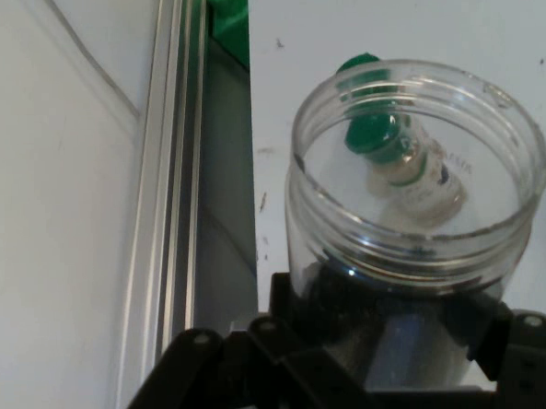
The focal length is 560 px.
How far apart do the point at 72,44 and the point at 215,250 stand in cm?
31.2

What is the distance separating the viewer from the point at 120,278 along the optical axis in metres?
0.607

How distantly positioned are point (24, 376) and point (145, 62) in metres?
0.451

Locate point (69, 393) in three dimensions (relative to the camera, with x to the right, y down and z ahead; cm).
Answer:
(-18.7, 17.4, 51.7)

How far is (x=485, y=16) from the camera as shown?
0.434 m

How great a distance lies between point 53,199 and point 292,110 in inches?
10.47

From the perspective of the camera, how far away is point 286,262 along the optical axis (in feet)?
1.466

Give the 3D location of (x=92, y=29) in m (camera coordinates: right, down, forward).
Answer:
(-0.231, -0.225, 0.716)

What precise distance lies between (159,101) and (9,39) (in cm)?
17.4

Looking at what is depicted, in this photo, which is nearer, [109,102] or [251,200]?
[109,102]

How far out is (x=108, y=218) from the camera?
63.2 centimetres

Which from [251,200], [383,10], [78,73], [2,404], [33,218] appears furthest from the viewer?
[251,200]

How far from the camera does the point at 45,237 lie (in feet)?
1.824

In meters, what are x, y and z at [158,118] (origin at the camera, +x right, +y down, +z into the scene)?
(-0.137, -0.104, 0.671)

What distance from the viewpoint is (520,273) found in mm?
337

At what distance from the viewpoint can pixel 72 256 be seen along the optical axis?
57.5cm

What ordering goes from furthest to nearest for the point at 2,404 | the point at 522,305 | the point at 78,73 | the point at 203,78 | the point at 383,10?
the point at 203,78 > the point at 78,73 > the point at 383,10 > the point at 2,404 > the point at 522,305

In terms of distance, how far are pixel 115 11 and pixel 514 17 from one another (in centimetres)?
54.1

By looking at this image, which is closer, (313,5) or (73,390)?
(73,390)

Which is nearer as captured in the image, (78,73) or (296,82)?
(296,82)

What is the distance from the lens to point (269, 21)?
0.603m

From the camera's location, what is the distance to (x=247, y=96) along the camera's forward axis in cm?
100.7

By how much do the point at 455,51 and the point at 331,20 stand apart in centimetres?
14.8
